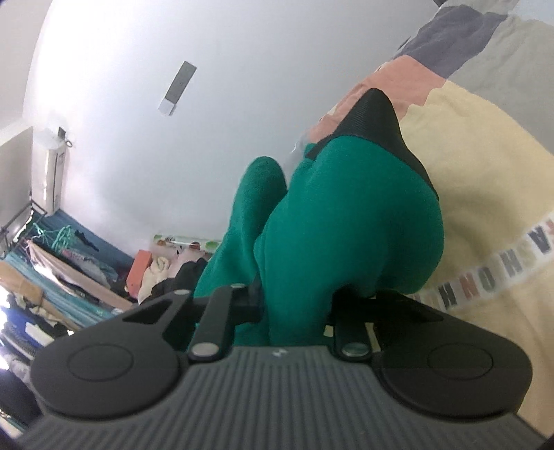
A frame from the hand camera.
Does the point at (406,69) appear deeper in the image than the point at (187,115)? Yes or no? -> No
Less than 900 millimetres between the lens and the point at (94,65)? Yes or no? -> No
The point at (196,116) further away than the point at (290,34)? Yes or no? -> Yes
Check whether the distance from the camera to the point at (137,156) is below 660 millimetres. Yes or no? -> No
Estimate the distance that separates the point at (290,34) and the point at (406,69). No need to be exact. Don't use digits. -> One thousand one hundred eighty millimetres
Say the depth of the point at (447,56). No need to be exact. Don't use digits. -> Two hundred fifty-three millimetres
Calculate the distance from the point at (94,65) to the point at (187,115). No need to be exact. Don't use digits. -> Seven hundred sixty-one millimetres
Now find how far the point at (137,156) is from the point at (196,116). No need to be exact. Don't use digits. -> Five hundred seventeen millimetres
